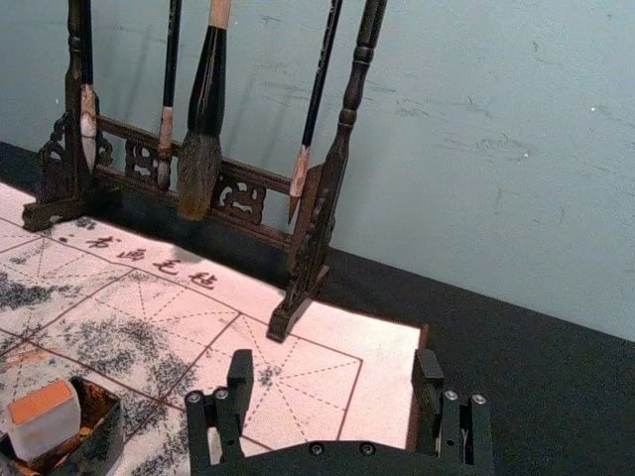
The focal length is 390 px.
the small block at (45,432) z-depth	13.3 centimeters
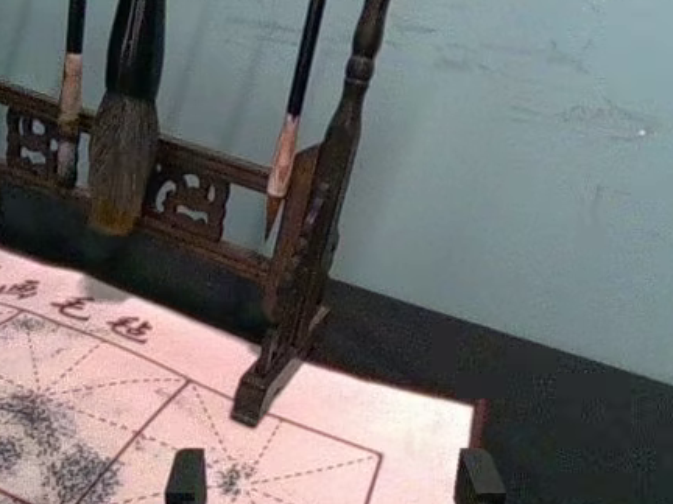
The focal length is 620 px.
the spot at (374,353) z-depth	36.5 centimeters
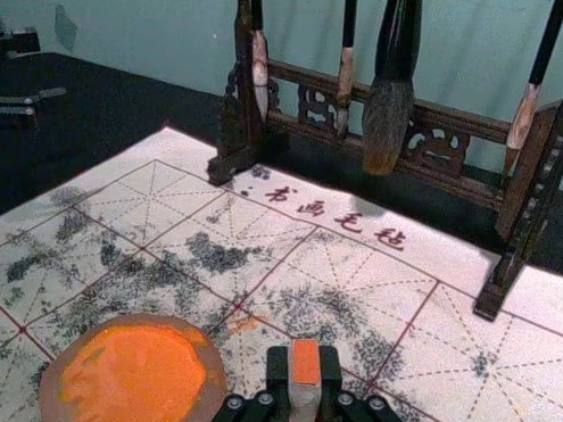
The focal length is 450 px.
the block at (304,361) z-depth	15.1 centimeters
